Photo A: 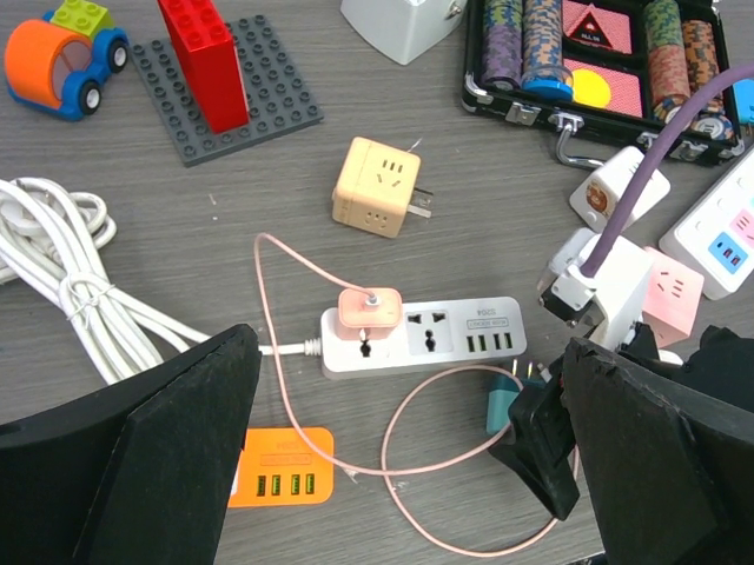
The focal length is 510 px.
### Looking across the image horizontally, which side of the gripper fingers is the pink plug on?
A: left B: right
B

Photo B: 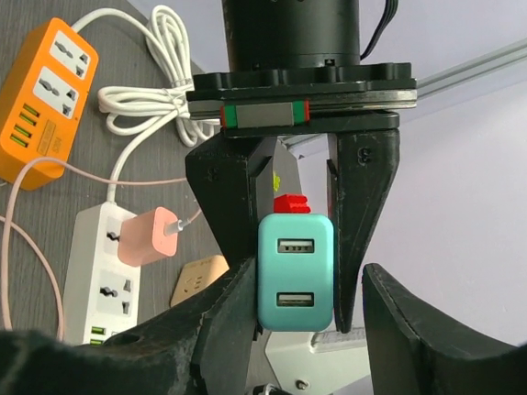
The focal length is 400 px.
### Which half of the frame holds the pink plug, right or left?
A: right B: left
B

